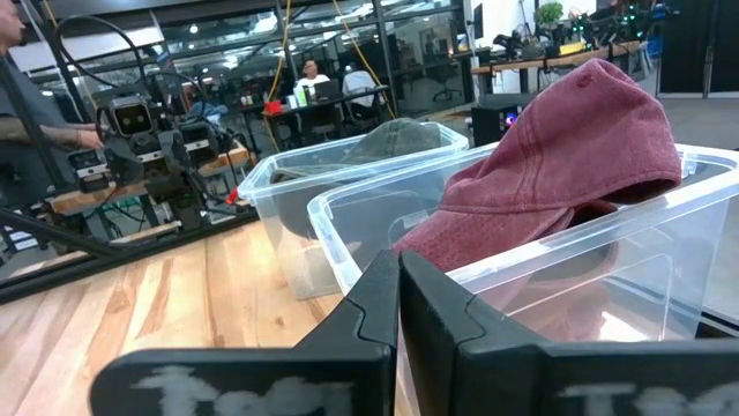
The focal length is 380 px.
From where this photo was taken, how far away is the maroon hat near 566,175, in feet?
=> 0.7 feet
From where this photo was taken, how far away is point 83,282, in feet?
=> 2.0 feet
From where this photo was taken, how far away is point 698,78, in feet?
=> 12.2 feet
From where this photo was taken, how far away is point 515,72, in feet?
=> 11.6 feet
